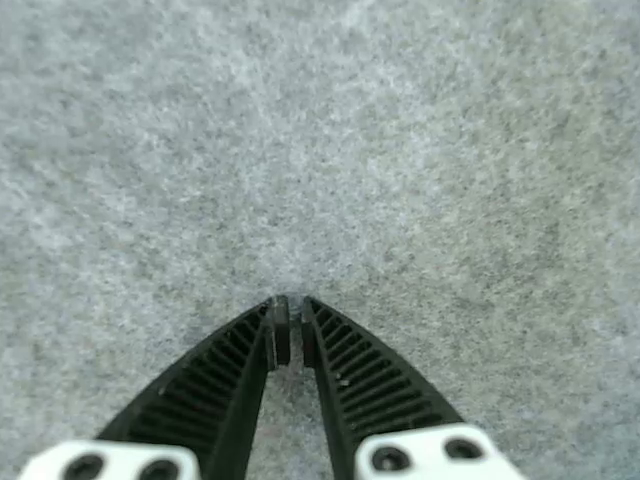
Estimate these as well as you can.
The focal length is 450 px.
### Give me the range from the camera to the point at (566,16). Roughly is fine. Use a full sentence.
The point at (566,16) is at a depth of 11 cm.

### How much distance lies between the point at (501,132) and the point at (291,187), point to point? Roughly is fine. Use a full sentence.
The vector from the point at (501,132) to the point at (291,187) has a length of 6 cm.

### distance the point at (557,364) and the point at (566,16)
Roughly is fine. Use a full sentence.
The segment joining the point at (557,364) and the point at (566,16) has a length of 9 cm.

### How far away does the point at (557,364) sit from the point where this was shot? Roughly is fine. Use a full sentence.
Along the camera's viewing axis, the point at (557,364) is 13 cm out.

